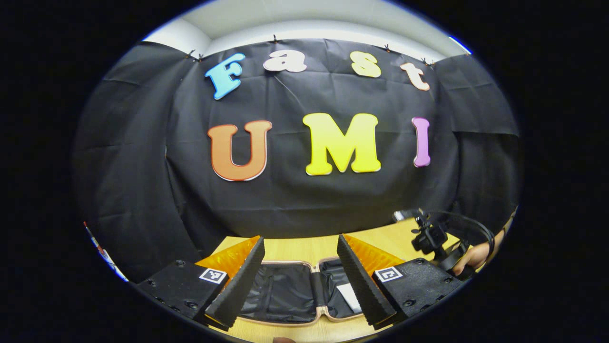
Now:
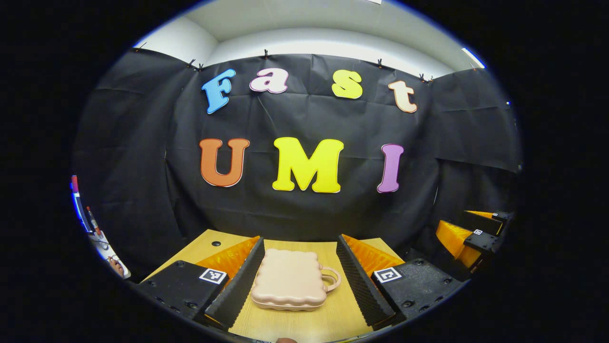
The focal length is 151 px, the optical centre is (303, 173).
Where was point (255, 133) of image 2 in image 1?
[277, 113]
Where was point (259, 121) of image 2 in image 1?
[280, 100]
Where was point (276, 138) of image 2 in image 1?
[304, 115]
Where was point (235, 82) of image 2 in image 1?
[245, 65]
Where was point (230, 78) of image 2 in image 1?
[238, 62]
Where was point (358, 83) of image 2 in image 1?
[375, 63]
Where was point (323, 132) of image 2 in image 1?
[354, 108]
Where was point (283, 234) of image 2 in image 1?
[322, 228]
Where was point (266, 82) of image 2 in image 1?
[282, 62]
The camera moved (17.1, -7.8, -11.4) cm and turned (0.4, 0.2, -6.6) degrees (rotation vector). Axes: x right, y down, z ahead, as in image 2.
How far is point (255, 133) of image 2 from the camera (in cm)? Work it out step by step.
Same point in image 1: (277, 113)
Lens distortion: too large to triangulate
Depth: about 73.2 cm
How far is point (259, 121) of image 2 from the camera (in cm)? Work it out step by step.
Same point in image 1: (280, 100)
Lens distortion: too large to triangulate
Depth: about 72.7 cm
